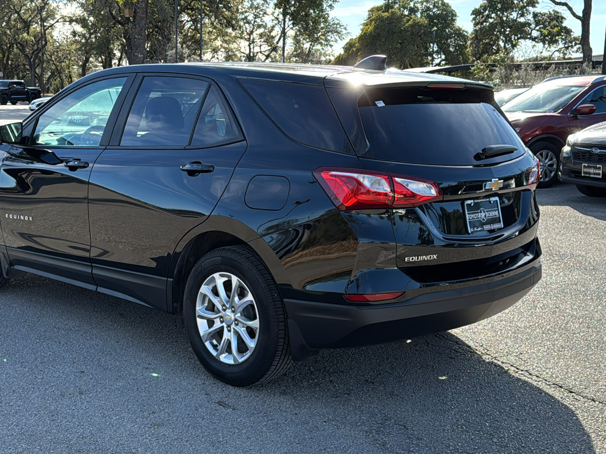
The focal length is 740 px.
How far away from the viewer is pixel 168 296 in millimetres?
4192

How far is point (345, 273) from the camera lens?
3.44 meters

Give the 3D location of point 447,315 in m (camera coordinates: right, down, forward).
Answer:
(0.70, 0.43, 3.65)

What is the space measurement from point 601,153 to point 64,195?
304 inches

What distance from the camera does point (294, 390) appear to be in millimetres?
3927

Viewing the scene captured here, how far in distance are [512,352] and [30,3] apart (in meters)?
72.3

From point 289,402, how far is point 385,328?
664mm

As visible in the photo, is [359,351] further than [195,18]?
No

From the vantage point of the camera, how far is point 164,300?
4217mm

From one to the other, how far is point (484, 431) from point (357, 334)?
0.73m

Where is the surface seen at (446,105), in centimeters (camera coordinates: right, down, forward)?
(76, -65, 397)

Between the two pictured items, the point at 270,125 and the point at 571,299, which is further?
the point at 571,299

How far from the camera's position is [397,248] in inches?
136

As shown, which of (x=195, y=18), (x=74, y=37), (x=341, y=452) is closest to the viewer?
(x=341, y=452)

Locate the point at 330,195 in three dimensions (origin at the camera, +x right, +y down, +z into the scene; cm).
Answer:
(13, -15, 345)

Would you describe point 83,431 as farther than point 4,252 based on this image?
No

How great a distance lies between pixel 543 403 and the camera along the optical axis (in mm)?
3830

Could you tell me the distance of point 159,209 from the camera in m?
4.09

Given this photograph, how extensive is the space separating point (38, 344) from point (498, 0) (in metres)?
74.6

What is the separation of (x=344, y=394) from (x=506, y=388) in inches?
34.6

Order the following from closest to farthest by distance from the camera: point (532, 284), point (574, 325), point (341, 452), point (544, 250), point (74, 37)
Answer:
point (341, 452) → point (532, 284) → point (574, 325) → point (544, 250) → point (74, 37)

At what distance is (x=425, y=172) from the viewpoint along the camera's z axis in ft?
11.6

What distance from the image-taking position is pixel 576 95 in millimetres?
12653
